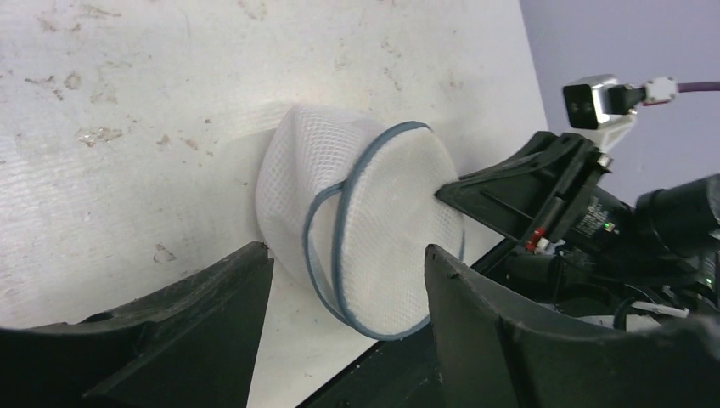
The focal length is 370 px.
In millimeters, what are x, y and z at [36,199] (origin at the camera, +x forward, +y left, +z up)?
(194, 172, 5)

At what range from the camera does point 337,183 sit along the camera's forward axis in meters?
0.238

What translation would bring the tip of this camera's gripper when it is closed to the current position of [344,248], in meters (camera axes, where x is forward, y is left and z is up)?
(0.085, 0.004, -0.009)

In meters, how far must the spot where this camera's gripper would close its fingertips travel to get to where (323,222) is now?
0.090

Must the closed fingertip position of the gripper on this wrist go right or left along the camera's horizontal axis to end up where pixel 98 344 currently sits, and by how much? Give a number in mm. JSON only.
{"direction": "left", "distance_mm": 32}

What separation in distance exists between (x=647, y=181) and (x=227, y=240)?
673 mm

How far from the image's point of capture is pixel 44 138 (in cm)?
19.8

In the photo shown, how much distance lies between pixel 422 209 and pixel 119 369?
0.849 ft

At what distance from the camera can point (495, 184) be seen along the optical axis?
0.307 meters

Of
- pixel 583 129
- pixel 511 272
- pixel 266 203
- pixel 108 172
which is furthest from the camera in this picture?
pixel 511 272

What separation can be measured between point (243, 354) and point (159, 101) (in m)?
0.192

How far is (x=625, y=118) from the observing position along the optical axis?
0.987 ft

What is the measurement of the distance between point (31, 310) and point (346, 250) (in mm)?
172

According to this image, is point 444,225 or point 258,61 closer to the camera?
point 258,61

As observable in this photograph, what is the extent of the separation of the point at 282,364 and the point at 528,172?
0.810 ft

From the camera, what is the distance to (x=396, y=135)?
0.858ft

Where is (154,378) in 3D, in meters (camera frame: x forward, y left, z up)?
(0.066, 0.037, -0.031)

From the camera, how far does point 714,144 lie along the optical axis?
53.0 cm

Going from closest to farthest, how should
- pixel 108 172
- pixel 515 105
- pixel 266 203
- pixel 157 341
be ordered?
pixel 157 341 < pixel 108 172 < pixel 266 203 < pixel 515 105

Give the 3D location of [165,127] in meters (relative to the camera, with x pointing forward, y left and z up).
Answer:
(0.239, 0.126, 0.053)

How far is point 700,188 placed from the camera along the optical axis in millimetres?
269

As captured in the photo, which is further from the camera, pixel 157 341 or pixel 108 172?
pixel 108 172

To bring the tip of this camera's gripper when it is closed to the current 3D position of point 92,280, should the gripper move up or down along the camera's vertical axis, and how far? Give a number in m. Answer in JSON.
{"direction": "down", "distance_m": 0.024}

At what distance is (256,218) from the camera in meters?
0.274

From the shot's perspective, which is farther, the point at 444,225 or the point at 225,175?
the point at 444,225

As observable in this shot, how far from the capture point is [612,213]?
1.016 feet

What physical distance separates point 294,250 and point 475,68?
1.246ft
